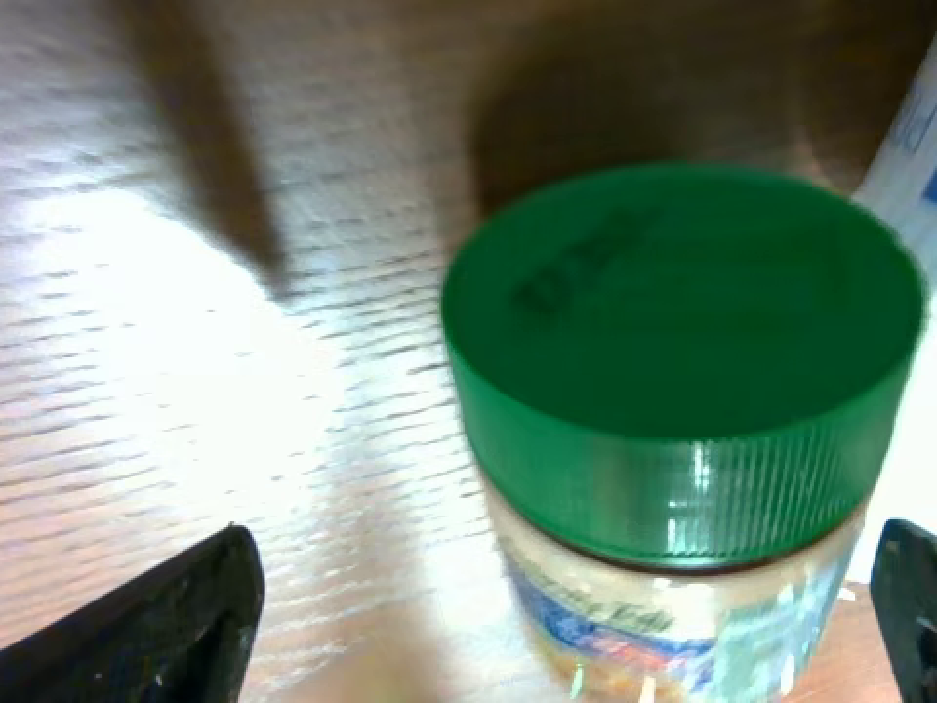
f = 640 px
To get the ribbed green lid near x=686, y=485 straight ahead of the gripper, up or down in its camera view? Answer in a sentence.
Per the wrist feed, pointing the jaws at the ribbed green lid near x=686, y=485 needs a move up.
